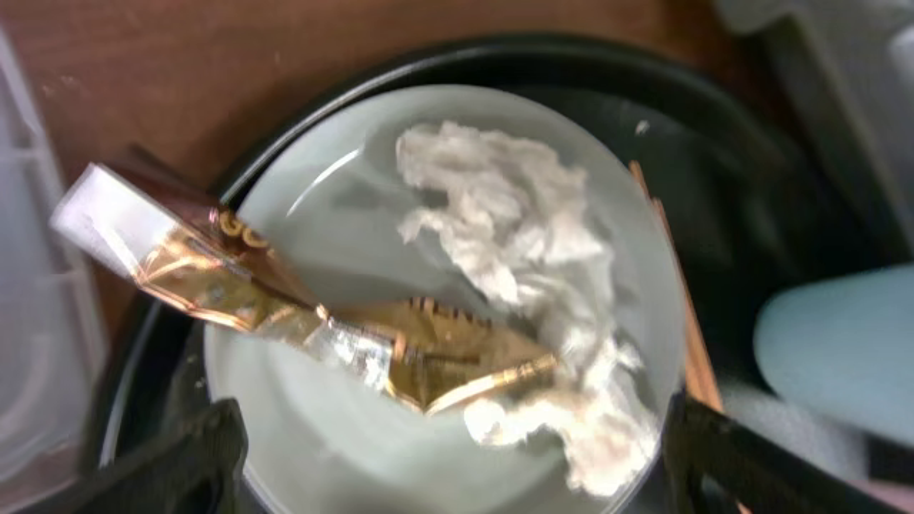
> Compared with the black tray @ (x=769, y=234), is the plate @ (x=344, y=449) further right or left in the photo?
left
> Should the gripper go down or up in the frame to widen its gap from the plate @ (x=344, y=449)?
up
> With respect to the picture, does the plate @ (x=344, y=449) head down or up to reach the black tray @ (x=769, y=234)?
up
